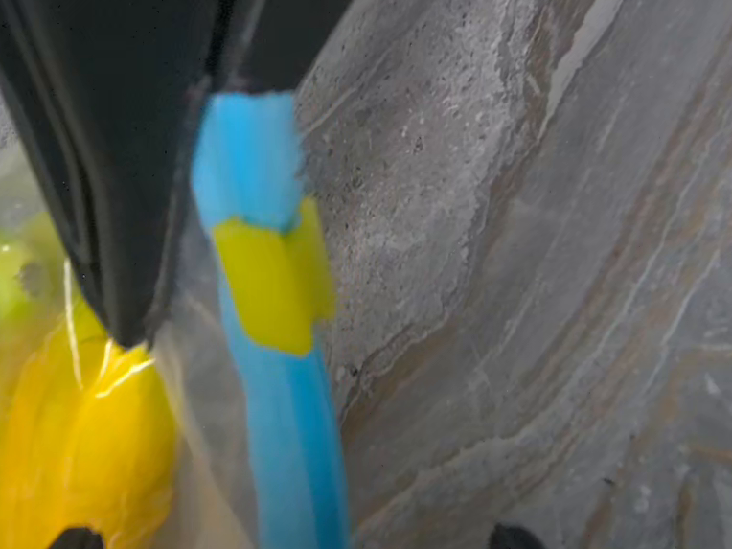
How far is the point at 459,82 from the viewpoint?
18.7cm

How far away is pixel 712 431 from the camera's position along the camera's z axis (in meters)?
0.155

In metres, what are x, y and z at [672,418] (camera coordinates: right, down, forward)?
(0.068, 0.029, 0.158)

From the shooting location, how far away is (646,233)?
0.535 feet

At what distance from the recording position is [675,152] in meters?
0.162

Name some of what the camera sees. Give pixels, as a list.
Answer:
- yellow slider (272, 281)

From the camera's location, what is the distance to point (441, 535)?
179mm

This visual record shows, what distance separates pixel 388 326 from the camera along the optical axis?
0.624 ft

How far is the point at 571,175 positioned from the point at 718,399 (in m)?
0.057

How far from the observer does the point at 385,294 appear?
0.628ft

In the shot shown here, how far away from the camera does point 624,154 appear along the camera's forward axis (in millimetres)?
166

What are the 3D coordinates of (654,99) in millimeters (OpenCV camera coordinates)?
(70, -41, 164)

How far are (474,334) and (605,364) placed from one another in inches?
1.26

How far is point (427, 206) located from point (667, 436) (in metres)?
0.078

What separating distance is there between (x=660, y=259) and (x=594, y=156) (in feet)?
0.093
